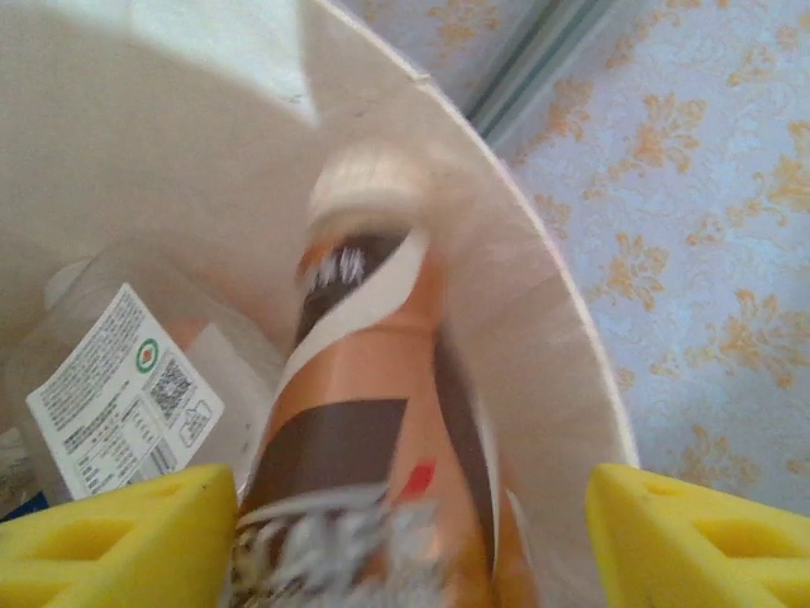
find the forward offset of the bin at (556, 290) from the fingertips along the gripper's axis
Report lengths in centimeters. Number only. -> 4.3
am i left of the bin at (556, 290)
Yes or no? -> Yes.
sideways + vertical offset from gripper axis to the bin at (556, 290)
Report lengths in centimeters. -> 3.6 right, 2.1 up
